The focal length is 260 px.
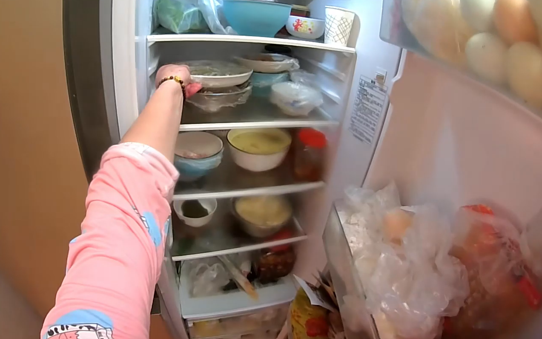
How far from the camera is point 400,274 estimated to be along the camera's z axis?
280 millimetres

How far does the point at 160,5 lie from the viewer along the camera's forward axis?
0.420 meters

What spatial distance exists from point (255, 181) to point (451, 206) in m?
0.762

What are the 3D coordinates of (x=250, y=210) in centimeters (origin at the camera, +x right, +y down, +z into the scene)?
(-7.1, 14.5, 92.1)

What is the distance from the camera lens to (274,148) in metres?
0.714

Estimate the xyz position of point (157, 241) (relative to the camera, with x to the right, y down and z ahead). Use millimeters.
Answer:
(-125, 83, 267)

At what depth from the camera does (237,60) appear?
0.608 metres

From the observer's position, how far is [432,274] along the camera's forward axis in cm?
25.4

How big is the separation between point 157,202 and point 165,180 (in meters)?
0.033

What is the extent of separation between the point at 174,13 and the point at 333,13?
1.092 feet

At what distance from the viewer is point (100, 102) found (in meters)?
0.278

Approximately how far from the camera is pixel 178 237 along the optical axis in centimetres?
102.4

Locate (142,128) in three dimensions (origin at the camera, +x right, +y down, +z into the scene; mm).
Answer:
(-171, -52, 317)

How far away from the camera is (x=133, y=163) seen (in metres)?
0.267

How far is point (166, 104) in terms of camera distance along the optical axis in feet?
1.167

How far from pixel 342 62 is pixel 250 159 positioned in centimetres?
33.6

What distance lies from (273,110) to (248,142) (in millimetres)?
133
